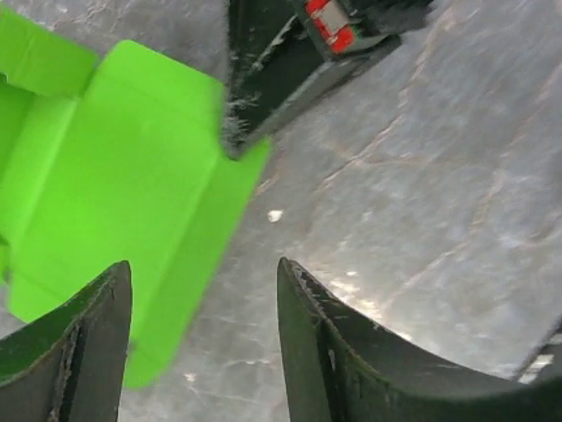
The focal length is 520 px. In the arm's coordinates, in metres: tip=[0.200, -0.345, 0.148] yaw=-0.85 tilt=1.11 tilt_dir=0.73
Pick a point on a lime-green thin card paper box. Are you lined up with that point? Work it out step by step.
Lime-green thin card paper box: at (40, 162)
Where the gripper would land if lowered straight down: (208, 304)
Error right in the picture ≈ -0.088 m
Error up in the picture ≈ 0.072 m
Picture right, in the arm's axes = (cos(yaw), sin(yaw)) = (cos(-0.85), sin(-0.85)) = (0.660, -0.751)
Picture up, in the arm's axes = (-sin(yaw), cos(yaw)) = (0.751, 0.660)
Move = error right · picture right + error up · picture up = -0.088 · (0.660, -0.751) + 0.072 · (0.751, 0.660) = (-0.004, 0.114) m
New position = tip + move = (0.200, -0.345) + (-0.004, 0.114) = (0.196, -0.231) m
Distance to move = √((-0.004)² + 0.114²) = 0.114 m
Lined up (within 0.02 m)? 0.114 ≥ 0.02, so no
